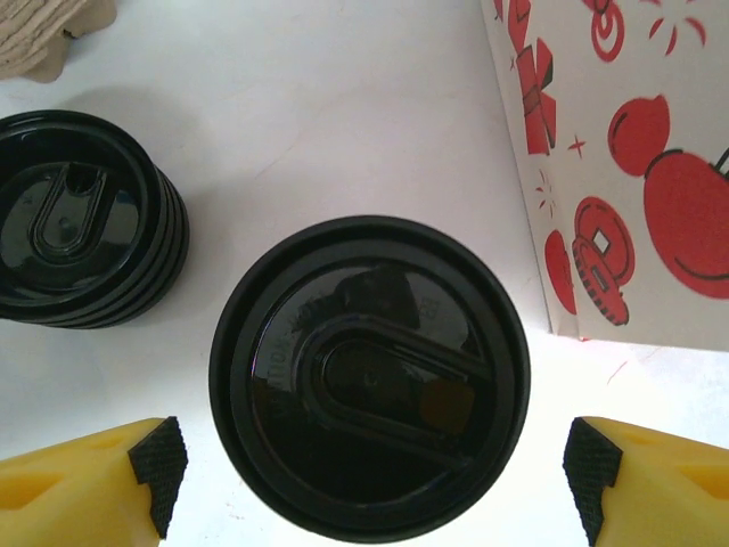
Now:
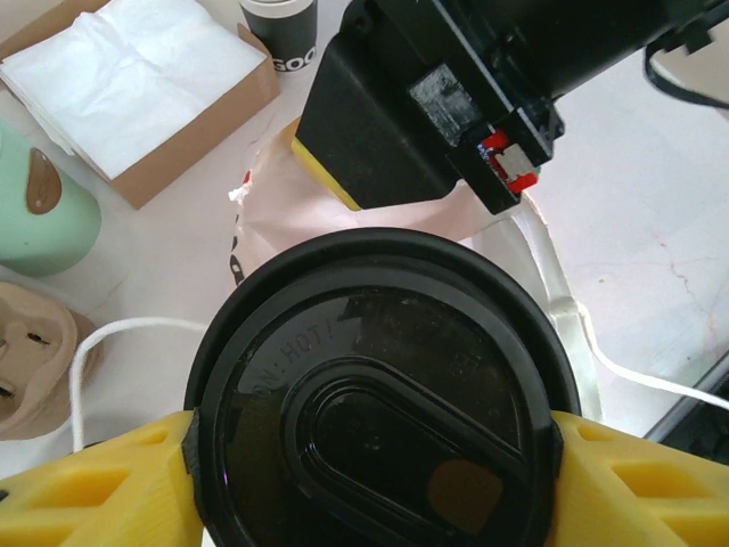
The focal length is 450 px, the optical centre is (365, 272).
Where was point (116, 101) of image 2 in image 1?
out of view
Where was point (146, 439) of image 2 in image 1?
on the gripper
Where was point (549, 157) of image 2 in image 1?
moved
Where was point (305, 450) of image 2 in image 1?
moved
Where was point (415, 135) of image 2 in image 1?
out of view
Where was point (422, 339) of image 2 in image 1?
moved
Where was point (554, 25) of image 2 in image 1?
out of view
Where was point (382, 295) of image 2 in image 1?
moved
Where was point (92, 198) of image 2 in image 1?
out of view
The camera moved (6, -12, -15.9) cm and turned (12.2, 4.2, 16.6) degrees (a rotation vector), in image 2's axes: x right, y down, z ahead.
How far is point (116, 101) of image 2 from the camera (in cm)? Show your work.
Same point in image 1: out of view, so can't triangulate
Estimated depth ≈ 45.1 cm
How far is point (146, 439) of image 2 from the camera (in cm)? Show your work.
Same point in image 1: it moves with the camera, so can't triangulate
Estimated depth ≈ 8.0 cm
